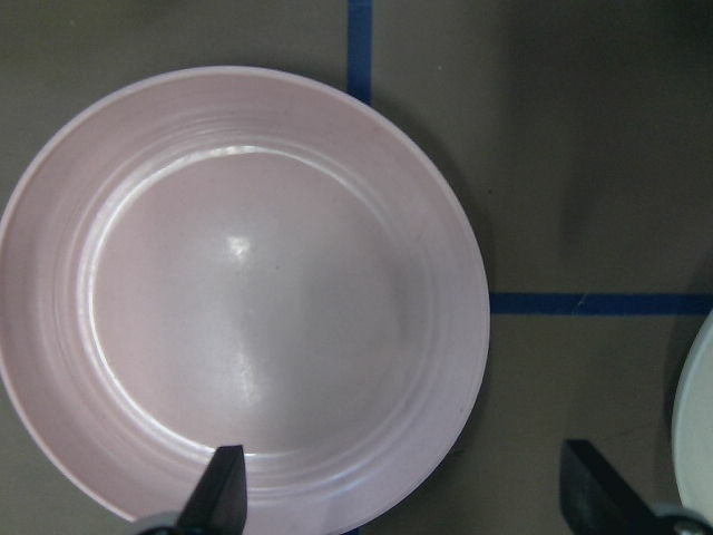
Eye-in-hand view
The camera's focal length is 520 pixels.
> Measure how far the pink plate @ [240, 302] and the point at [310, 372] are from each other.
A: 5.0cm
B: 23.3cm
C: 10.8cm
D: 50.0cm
A
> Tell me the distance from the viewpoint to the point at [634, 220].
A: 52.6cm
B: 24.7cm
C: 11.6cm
B
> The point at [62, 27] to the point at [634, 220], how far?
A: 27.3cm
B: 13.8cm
A
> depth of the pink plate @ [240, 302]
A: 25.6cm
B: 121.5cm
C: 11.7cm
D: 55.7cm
A
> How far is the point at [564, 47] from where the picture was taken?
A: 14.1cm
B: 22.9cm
B
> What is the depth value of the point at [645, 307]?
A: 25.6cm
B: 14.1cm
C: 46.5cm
A
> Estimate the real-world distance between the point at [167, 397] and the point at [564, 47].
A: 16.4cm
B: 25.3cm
B
